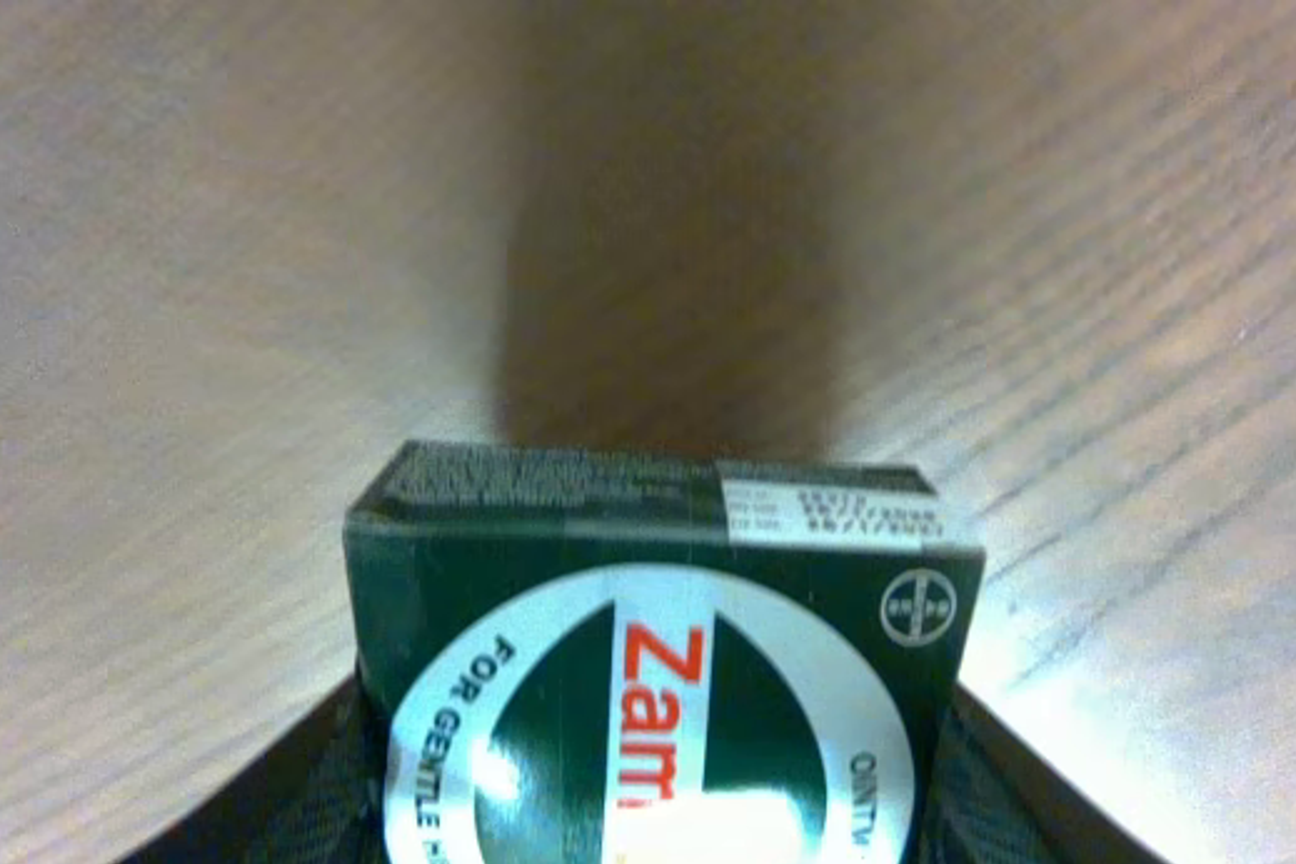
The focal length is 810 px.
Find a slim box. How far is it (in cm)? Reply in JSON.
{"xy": [662, 628], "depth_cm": 7.5}
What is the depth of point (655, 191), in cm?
11.5
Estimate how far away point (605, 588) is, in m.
0.07
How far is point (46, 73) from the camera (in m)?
0.12
